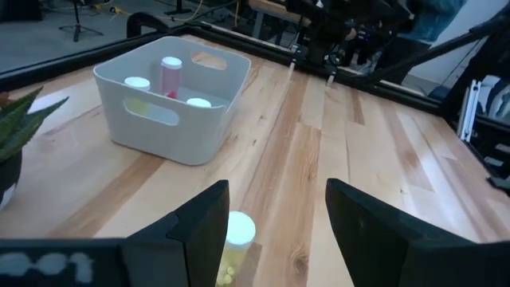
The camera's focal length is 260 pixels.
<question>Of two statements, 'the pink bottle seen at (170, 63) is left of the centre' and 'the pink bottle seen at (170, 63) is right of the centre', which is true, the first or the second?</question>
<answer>the first</answer>
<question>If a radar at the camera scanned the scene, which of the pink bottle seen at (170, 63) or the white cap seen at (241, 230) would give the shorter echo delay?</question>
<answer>the white cap</answer>
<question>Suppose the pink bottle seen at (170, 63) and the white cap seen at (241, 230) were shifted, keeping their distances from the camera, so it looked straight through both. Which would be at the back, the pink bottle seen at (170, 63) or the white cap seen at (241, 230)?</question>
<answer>the pink bottle</answer>
